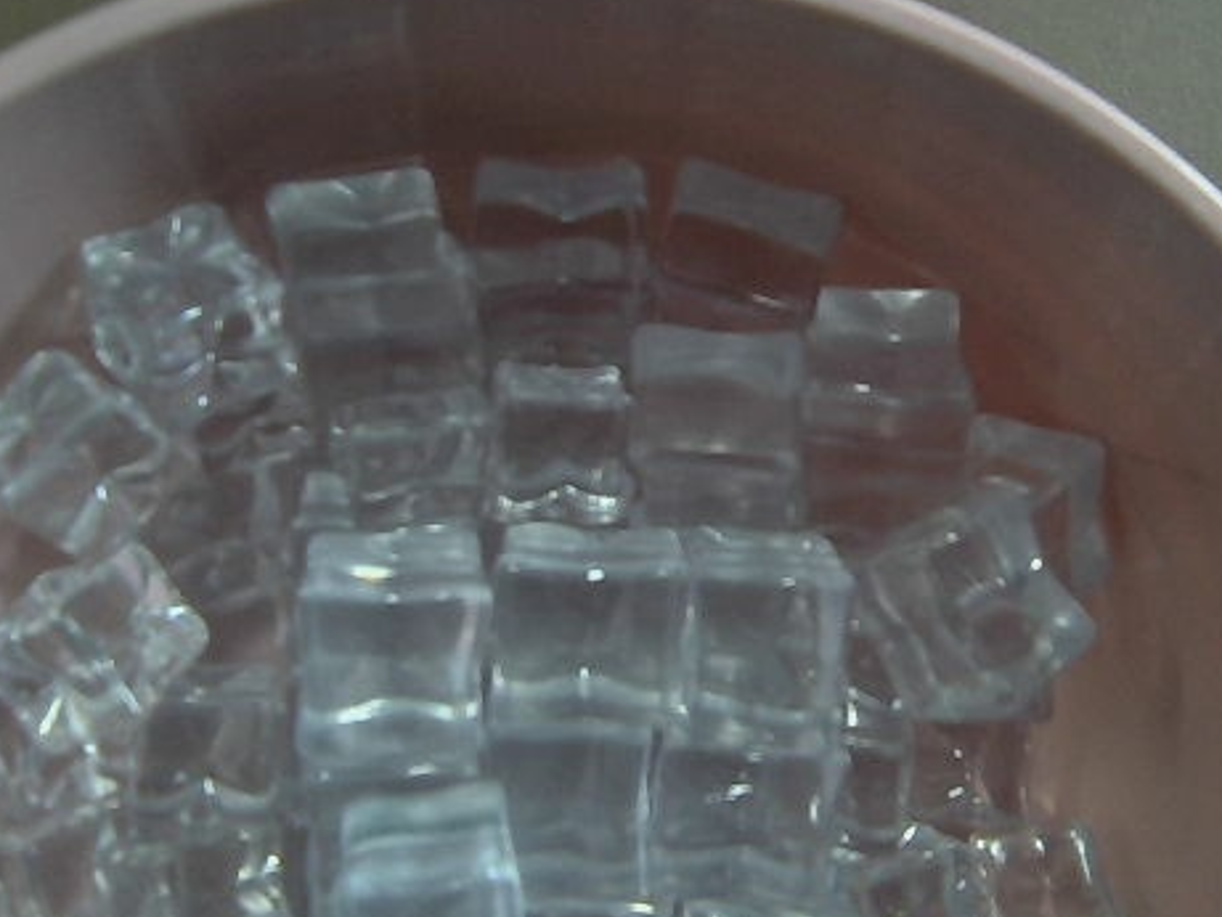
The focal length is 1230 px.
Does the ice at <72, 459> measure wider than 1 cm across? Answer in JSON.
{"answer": true}
